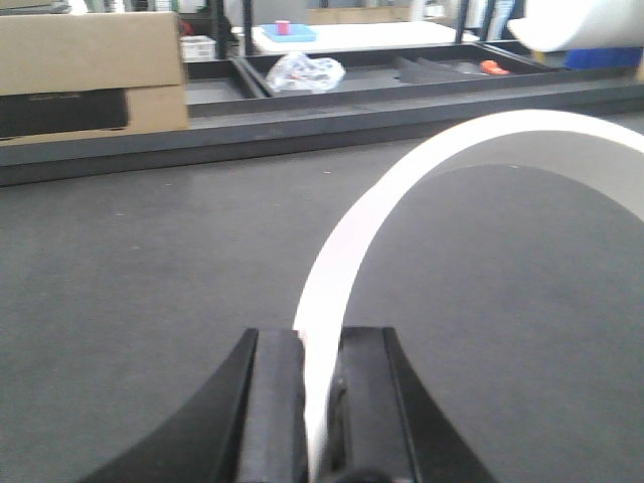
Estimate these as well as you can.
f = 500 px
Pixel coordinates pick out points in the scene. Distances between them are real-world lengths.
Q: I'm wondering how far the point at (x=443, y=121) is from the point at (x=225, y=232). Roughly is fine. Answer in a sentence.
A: I get 621mm.
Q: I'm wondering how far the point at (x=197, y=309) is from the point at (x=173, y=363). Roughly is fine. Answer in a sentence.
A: I get 92mm.
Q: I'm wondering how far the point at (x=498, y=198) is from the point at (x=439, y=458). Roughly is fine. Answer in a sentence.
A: I get 870mm.
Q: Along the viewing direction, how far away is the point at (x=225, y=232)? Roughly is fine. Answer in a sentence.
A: The depth is 780mm.
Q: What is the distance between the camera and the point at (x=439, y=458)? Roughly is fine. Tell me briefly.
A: 73mm from the camera.
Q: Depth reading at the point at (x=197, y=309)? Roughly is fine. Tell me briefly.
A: Estimated at 629mm.
